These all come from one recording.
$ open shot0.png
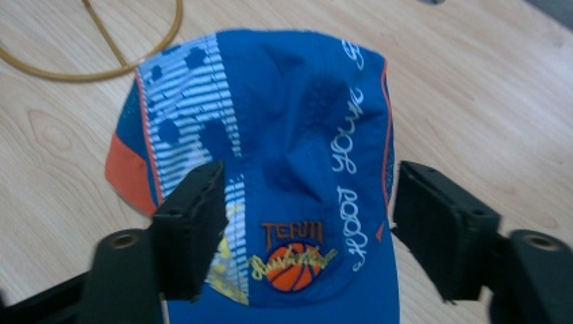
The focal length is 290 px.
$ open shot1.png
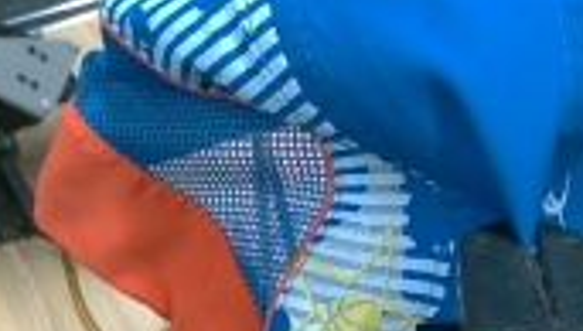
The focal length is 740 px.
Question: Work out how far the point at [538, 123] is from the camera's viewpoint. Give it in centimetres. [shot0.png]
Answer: Looks like 28.7 centimetres.

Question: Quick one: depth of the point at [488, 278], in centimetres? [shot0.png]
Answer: Estimated at 6.9 centimetres.

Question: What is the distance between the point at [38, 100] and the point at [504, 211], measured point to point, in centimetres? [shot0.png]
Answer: Around 38.5 centimetres, point to point.

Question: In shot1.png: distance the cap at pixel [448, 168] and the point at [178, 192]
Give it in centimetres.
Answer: approx 5.9 centimetres

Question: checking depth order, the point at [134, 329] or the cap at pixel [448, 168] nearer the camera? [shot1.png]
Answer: The cap at pixel [448, 168] is closer to the camera.

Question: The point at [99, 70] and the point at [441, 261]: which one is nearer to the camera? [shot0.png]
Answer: I'd say the point at [441, 261].

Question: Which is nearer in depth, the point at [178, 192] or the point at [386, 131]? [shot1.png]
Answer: The point at [386, 131] sits closer.

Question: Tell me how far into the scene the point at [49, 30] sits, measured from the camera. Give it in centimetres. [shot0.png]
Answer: Looks like 24.5 centimetres.

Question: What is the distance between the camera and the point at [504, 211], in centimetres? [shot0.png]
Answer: The depth is 24.6 centimetres.

